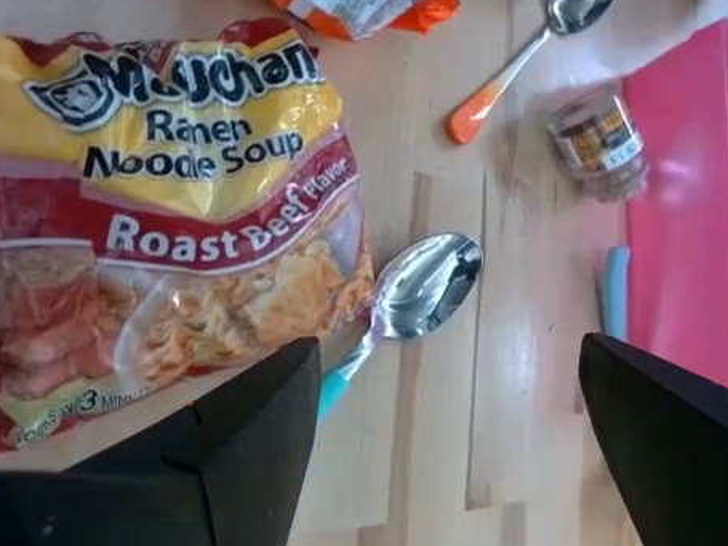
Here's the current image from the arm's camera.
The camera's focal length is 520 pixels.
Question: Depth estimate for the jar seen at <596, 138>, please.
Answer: 26.7 cm

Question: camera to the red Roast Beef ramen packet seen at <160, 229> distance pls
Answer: 14.3 cm

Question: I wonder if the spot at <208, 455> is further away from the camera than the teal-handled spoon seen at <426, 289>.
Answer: no

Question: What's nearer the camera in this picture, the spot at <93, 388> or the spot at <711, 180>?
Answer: the spot at <93, 388>

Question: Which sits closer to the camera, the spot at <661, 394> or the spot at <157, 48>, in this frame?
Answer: the spot at <661, 394>

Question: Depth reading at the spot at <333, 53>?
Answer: 22.4 cm

